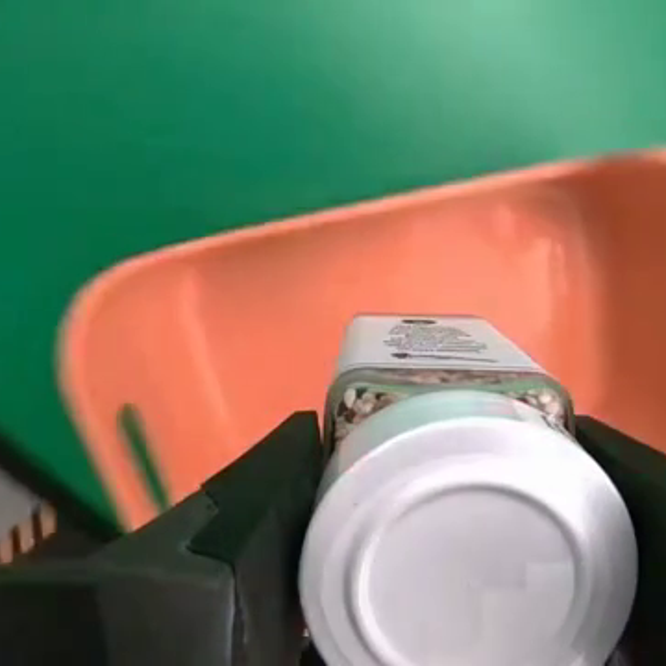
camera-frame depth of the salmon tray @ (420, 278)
25.0 centimetres.
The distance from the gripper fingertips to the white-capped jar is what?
3.6 centimetres.
